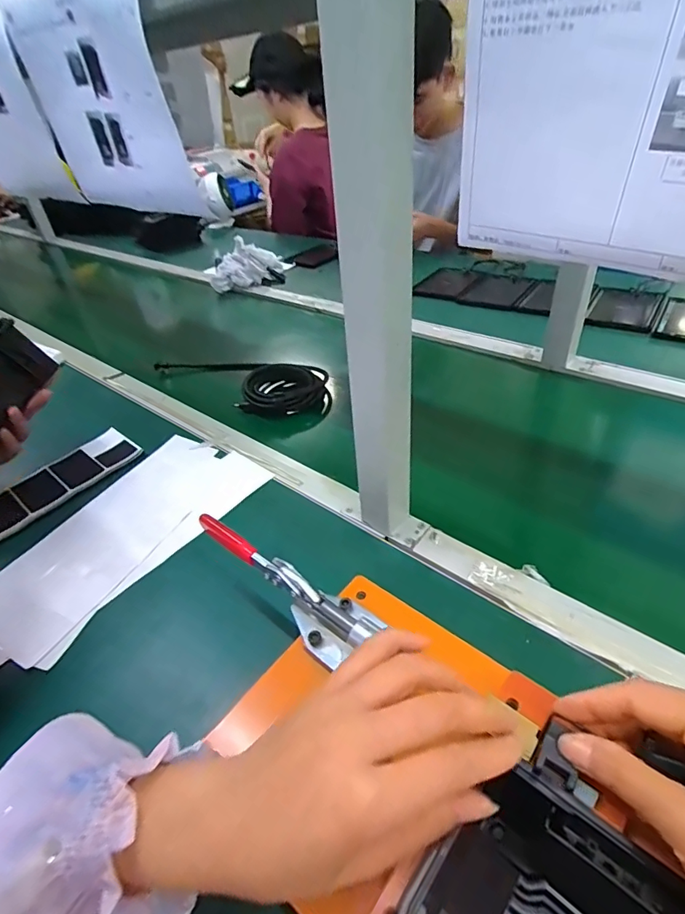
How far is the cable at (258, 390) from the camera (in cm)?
84.0
